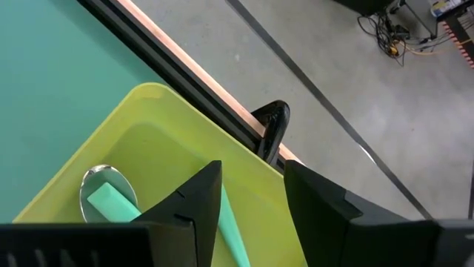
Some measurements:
Question: pointing line of jaws within 2 cm of the handle @ [272, 114]
A: No
B: Yes
Answer: A

Question: how far is the handle @ [272, 114] in front of gripper along the direction its pointing
A: 16.4 cm
B: 41.3 cm
C: 65.4 cm
D: 26.0 cm
Answer: A

Question: Tell me the sideways offset of the yellow tray @ [157, 140] relative to the end effector.
A: 8.2 cm right
B: 8.2 cm left
Answer: B

Question: At what distance from the camera does the yellow tray @ [157, 140] appear?
A: 13.6 cm
B: 22.0 cm
Answer: B

